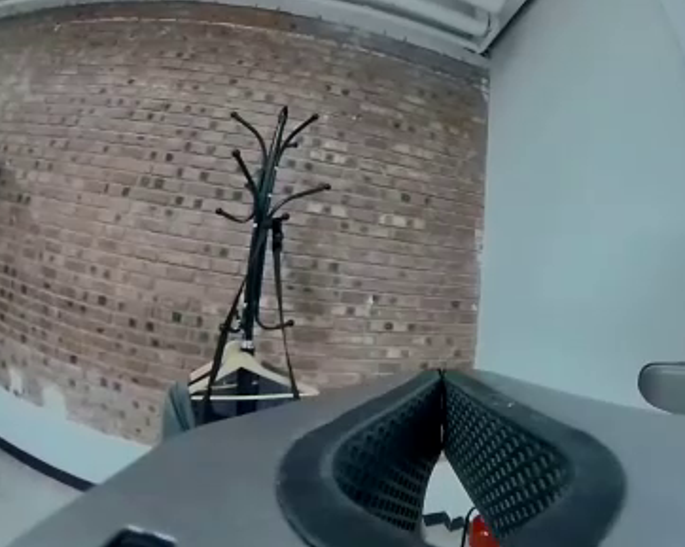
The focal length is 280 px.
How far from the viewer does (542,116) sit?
87.7cm

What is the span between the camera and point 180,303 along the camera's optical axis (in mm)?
1180

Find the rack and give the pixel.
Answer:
(265,258)

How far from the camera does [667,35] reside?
0.958ft

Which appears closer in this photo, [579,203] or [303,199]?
[579,203]

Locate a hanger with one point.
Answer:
(246, 373)

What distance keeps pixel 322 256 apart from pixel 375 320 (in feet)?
1.14

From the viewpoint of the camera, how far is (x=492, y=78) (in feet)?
4.08

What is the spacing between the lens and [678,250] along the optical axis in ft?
1.25

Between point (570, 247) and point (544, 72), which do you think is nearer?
point (570, 247)

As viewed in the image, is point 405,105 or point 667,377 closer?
point 667,377

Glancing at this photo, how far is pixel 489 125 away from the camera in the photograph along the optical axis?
4.150ft

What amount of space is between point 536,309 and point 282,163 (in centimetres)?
118.6

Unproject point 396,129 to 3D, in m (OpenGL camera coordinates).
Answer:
(0.228, 0.683, -1.237)

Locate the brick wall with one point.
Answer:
[118,205]

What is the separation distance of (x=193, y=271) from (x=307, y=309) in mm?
483

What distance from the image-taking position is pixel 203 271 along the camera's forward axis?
118.5 cm

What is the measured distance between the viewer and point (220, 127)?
1.19 meters

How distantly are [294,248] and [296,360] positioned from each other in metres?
0.45

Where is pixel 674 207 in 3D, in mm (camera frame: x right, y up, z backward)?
(807, 139, -384)
